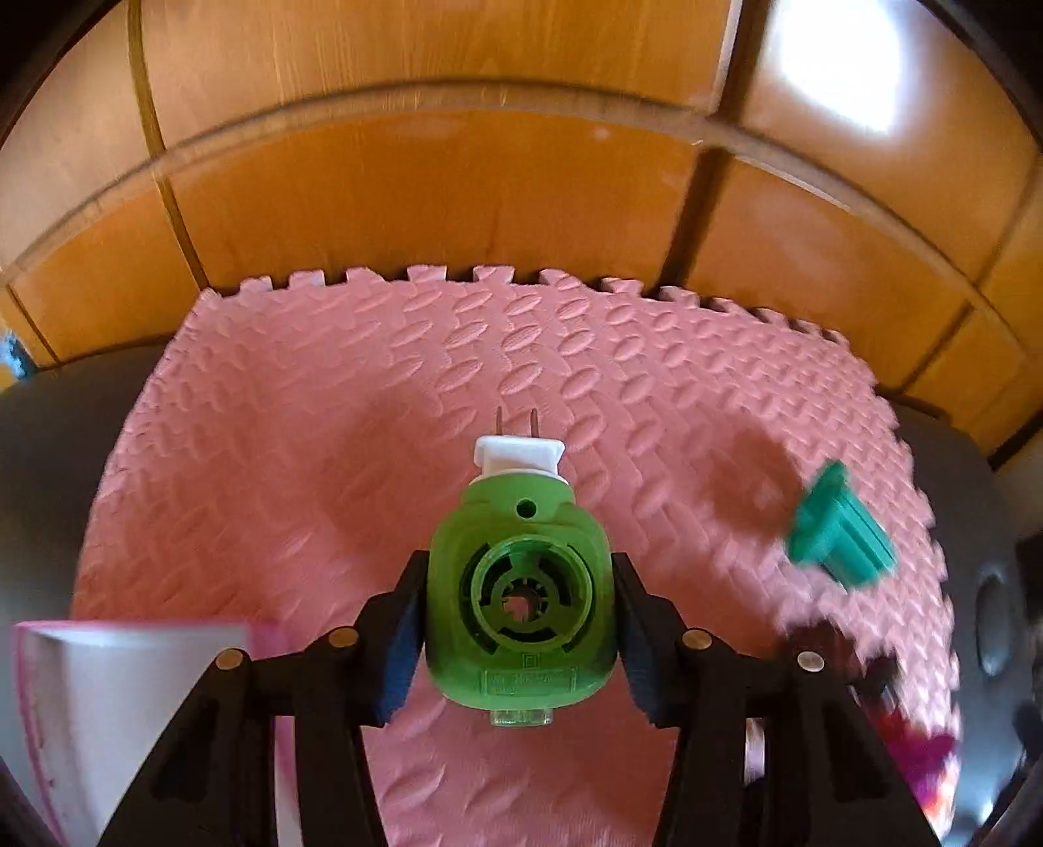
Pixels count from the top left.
Input: Which side of the green plug-in vaporizer, left or right, should a spoon go if it must sit between the green plug-in vaporizer and the teal flanged peg in the picture?
Output: right
Input: Horizontally in the camera view, the space between the green plug-in vaporizer and the teal flanged peg lies on which side of the green plug-in vaporizer, right or left?
Output: right
Input: Pulled directly away from the camera, would the green plug-in vaporizer lead the way ahead of the teal flanged peg?
Output: no
